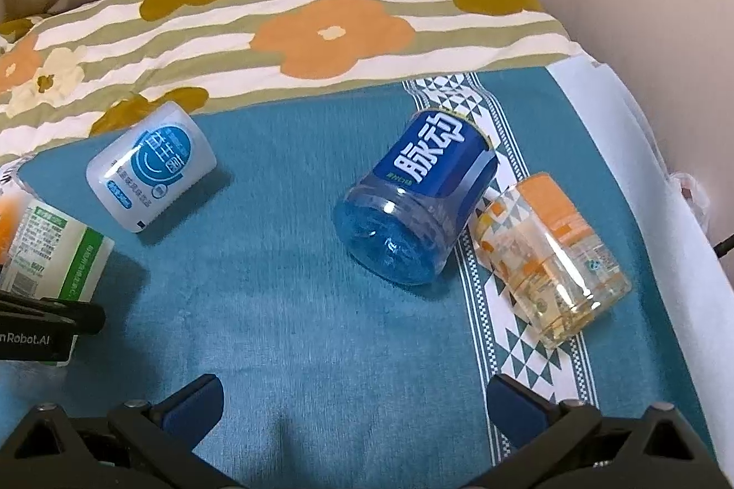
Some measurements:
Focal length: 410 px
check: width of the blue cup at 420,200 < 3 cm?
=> No
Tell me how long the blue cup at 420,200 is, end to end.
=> About 9.8 cm
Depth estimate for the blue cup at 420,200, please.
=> About 18.2 cm
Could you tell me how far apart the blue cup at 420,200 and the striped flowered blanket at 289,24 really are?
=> About 64.2 cm
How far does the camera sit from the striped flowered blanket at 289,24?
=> About 63.4 cm
